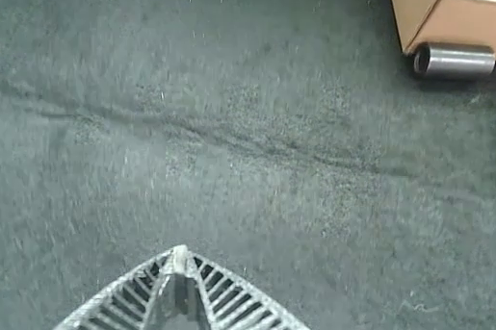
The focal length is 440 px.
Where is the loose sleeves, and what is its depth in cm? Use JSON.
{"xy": [456, 60], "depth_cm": 21.0}
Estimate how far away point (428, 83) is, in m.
0.221
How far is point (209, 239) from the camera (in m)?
0.177
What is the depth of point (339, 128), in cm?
20.5
